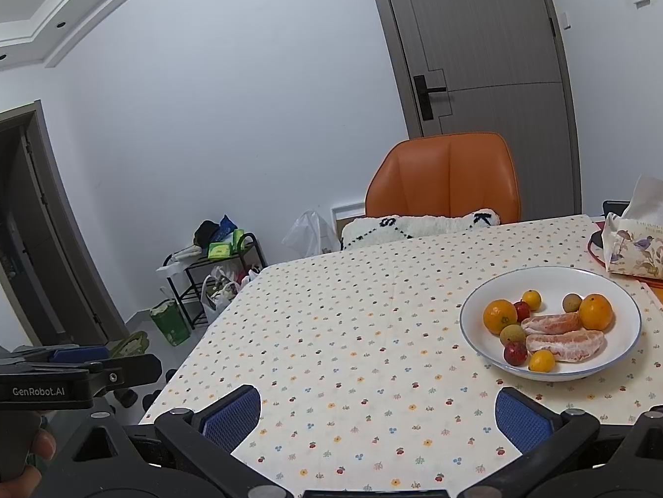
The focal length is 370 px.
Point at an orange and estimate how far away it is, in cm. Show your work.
Position in the image: (501, 314)
Opposite edges: (485, 325), (514, 306)
Apparent size = sqrt((514 - 485)^2 + (325 - 306)^2) = 35 px
Real size ≈ 4.0 cm
Depth = focal length * real size / apparent size = 370 * 4.0 / 35 = 42.3 cm
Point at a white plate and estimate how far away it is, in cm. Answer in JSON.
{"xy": [552, 283], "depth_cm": 44.0}
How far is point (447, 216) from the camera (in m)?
1.045
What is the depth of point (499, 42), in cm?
141.9
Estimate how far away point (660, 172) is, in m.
0.919
